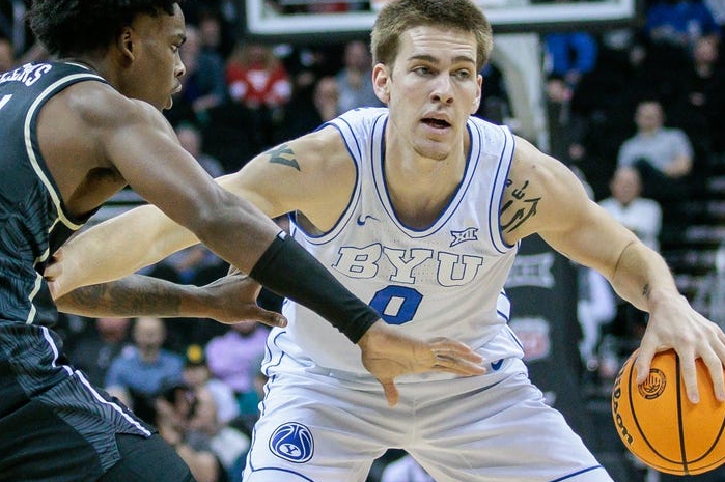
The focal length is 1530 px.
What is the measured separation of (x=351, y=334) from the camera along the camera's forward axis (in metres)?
3.87

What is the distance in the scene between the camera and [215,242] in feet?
12.6

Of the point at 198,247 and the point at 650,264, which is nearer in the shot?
the point at 650,264

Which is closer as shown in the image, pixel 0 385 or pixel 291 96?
pixel 0 385

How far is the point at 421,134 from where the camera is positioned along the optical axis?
4.95 metres

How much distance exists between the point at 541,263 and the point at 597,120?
5.05 meters

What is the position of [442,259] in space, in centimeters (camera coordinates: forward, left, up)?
(507, -26, -6)

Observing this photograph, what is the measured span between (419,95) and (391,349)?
1.36 meters

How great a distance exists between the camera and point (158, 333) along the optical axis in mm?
11032

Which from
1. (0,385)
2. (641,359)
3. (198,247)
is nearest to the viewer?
(0,385)

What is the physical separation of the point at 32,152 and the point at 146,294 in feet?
3.52

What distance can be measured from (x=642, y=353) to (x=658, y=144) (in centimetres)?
915

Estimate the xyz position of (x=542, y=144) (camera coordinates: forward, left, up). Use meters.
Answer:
(10.11, -1.19, 0.64)

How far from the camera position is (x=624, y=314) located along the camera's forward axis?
41.1 ft

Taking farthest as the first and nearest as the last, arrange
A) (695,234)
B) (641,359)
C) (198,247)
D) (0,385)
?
(695,234)
(198,247)
(641,359)
(0,385)

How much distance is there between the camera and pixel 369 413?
509 centimetres

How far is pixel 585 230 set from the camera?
5.21m

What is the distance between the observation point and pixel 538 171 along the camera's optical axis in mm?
5145

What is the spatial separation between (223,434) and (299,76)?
556cm

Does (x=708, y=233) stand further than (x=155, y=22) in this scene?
Yes

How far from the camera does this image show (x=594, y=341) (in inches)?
481

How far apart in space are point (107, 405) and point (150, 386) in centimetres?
703

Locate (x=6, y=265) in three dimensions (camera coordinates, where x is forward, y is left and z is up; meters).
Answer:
(3.85, 0.90, -0.06)
